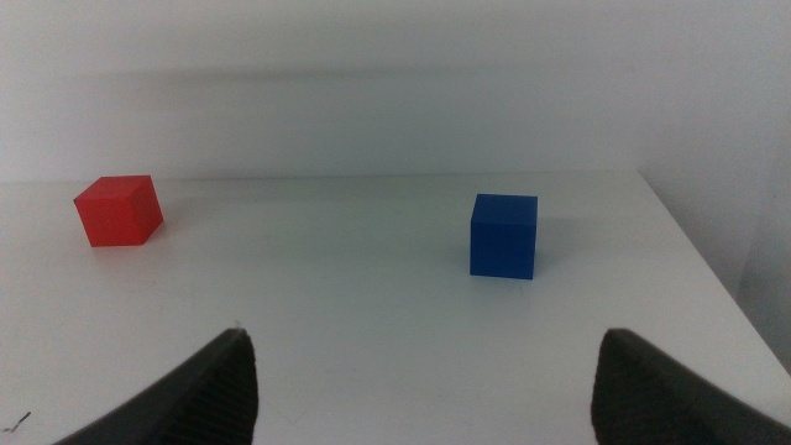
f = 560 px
1. Tool tip moves 70 centimeters along its heading. Still short of the blue cube afterwards?
Nope
2. What lateral offset do the fingertips have to make up to be aligned with the blue cube?
Probably 7.7 centimeters right.
